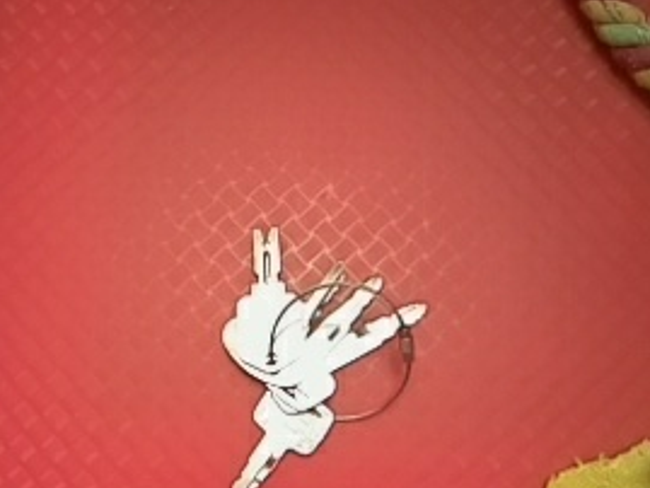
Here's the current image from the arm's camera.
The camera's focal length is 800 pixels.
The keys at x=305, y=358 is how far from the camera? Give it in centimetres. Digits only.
28.6
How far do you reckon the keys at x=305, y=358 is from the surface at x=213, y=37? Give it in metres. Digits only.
0.129
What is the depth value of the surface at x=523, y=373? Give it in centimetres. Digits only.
29.2
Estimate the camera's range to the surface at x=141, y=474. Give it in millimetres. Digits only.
274
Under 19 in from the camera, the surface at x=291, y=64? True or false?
True
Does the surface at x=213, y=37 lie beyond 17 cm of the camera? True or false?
True
